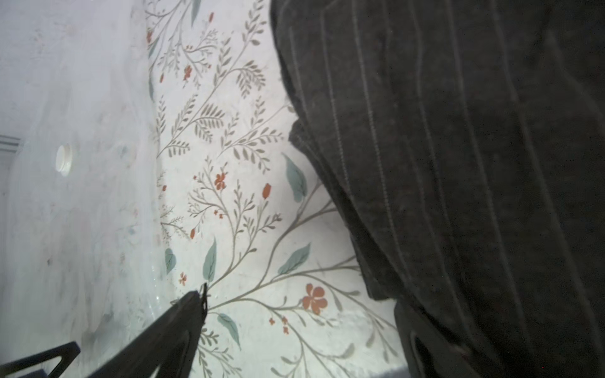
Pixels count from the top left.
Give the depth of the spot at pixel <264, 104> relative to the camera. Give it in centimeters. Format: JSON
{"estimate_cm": 15.4}
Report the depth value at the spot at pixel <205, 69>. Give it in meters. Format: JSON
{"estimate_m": 0.192}
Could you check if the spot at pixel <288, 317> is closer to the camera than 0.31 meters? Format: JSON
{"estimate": true}
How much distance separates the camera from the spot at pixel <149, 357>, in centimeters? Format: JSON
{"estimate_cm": 6.3}
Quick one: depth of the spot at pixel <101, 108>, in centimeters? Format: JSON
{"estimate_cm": 31.1}
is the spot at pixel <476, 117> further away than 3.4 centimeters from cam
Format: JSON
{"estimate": true}
